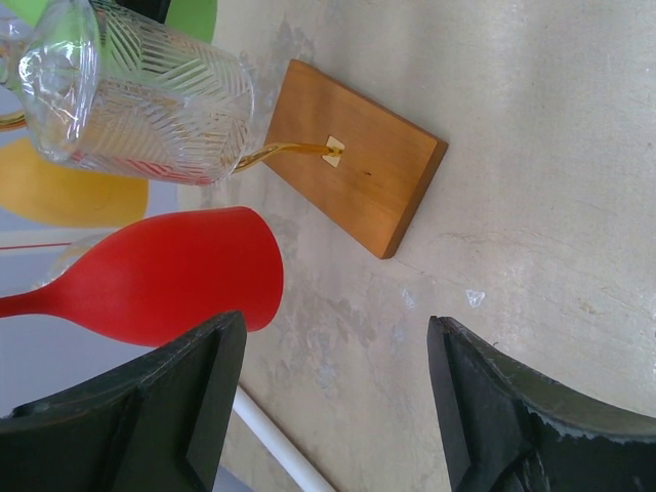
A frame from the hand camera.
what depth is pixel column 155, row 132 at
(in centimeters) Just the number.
18.2

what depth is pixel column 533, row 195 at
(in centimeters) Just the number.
32.4

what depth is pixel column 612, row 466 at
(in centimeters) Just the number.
4.4

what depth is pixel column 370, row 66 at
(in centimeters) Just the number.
42.6

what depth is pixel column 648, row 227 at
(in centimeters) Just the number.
27.3

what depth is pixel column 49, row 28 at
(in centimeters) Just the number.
17.1

